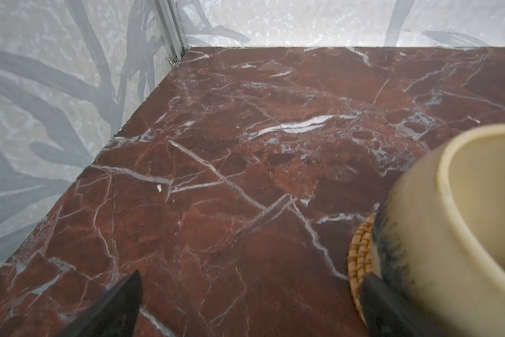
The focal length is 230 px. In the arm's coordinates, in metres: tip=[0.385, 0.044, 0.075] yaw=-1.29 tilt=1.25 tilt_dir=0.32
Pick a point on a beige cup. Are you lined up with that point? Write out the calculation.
Beige cup: pixel (488, 236)
Going straight down, the gripper lands at: (261, 326)
Error right in the picture ≈ 0.135 m
Error up in the picture ≈ 0.031 m
Picture right, in the arm's axes = (cos(yaw), sin(yaw)) = (cos(-1.29), sin(-1.29)) = (0.277, -0.961)
Picture up, in the arm's axes = (-sin(yaw), cos(yaw)) = (0.961, 0.277)
Move = error right * picture right + error up * picture up = 0.135 * (0.277, -0.961) + 0.031 * (0.961, 0.277) = (0.067, -0.121) m
Goal = tip + move = (0.385, 0.044) + (0.067, -0.121) = (0.452, -0.077) m
Length of the move = sqrt(0.067^2 + (-0.121)^2) = 0.138 m
Lined up (within 0.02 m)? 0.138 >= 0.02, so no
